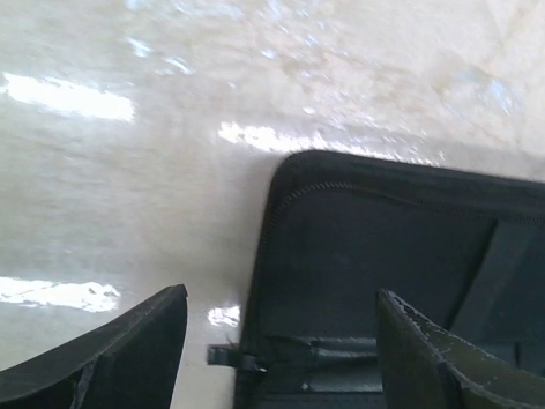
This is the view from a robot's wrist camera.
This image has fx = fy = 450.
> Which is farther out, the point at <53, 83> or the point at <448, 349>? Answer in JSON.
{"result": "point at <53, 83>"}
> Could you estimate how far the point at <539, 232> is from the camera in inches? Answer in JSON.
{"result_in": 8.2}
> What distance is the point at <184, 57> from the camera at in inches? Answer in JSON.
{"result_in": 7.7}
> how far apart the point at <448, 349> and the point at <415, 64>
Answer in inches. Answer in JSON.
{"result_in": 6.4}
> The point at <308, 381>: less than 20 inches from camera? Answer in JSON.
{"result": true}
> Range to the point at <213, 161> in inches? Answer in JSON.
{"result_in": 7.9}
> What's the camera's distance to the point at <415, 64> in inches? Answer in JSON.
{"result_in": 8.4}
> How far do you reckon the point at <184, 57> is from the point at <213, 161> in inches? Answer in JSON.
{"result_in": 1.8}
